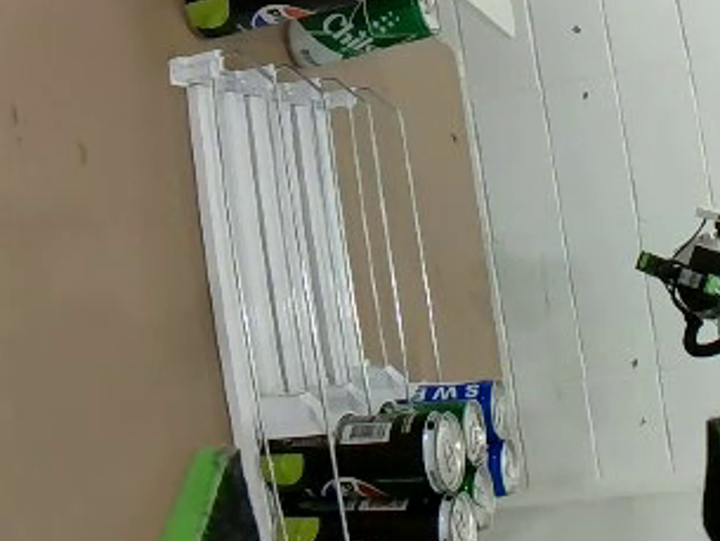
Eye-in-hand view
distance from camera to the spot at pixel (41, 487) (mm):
425
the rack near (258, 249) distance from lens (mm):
642
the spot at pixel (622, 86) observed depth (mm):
2018
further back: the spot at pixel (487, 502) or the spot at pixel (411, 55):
spot at pixel (411, 55)
